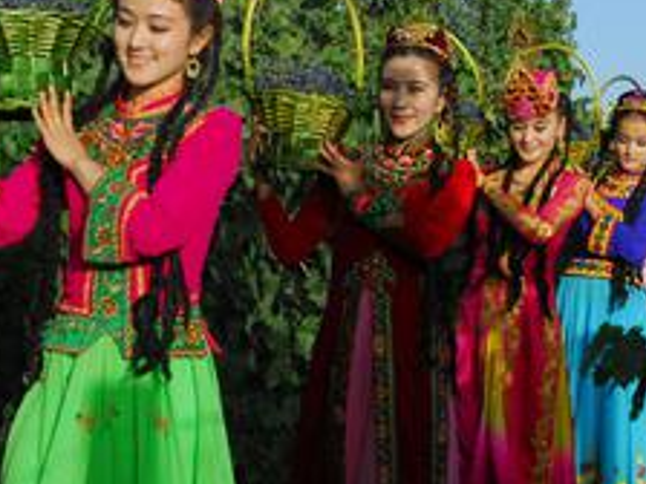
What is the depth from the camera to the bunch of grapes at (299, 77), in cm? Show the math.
Opposite edges: (256, 75), (353, 86)
Physical size across the line of sight ≈ 25.0 cm
Apparent size = sqrt((353 - 256)^2 + (86 - 75)^2) = 98 px
Focal length ≈ 2190 px
Depth = focal length * physical size / apparent size = 2190 * 25.0 / 98 = 558.7 cm
